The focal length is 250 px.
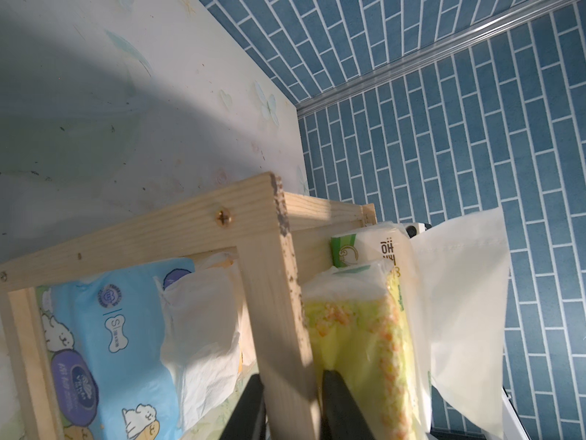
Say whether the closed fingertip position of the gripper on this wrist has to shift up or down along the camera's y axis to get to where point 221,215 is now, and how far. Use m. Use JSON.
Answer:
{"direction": "up", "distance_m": 0.057}

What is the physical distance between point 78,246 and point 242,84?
0.505m

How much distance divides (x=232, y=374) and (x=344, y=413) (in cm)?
14.0

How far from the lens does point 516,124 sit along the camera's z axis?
25.67 inches

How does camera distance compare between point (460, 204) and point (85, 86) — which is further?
point (460, 204)

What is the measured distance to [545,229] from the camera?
61.8 centimetres

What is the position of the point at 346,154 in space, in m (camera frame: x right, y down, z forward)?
(0.180, -0.199, 0.835)

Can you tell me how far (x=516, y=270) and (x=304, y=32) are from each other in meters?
0.776

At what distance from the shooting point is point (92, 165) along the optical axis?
24.5 centimetres

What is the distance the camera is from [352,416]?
0.065m

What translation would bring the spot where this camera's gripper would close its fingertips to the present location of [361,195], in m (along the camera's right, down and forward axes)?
(0.225, -0.128, 0.720)

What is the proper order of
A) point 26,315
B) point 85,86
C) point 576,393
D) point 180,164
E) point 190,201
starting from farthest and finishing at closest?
point 576,393
point 180,164
point 85,86
point 26,315
point 190,201

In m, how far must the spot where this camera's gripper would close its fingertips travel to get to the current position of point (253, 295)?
0.038

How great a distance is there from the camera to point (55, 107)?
0.747 ft

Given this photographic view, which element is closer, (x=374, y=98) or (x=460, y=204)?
(x=460, y=204)

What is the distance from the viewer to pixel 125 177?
10.74 inches

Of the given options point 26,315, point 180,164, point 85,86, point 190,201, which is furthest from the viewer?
point 180,164

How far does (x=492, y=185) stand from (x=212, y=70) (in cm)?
73.2

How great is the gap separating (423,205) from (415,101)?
0.291 m

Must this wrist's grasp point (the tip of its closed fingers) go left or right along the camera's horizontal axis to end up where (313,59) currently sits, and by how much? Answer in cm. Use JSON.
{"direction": "right", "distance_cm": 5.4}

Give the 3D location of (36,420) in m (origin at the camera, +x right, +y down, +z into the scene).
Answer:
(-0.178, 0.130, 0.164)

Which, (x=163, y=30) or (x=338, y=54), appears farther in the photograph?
(x=338, y=54)

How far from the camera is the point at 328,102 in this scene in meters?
0.841

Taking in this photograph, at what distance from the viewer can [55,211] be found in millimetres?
212

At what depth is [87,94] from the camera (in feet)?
0.833

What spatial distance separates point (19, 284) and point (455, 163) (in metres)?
0.861

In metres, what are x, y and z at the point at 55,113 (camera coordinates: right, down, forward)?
(-0.211, -0.088, 0.227)
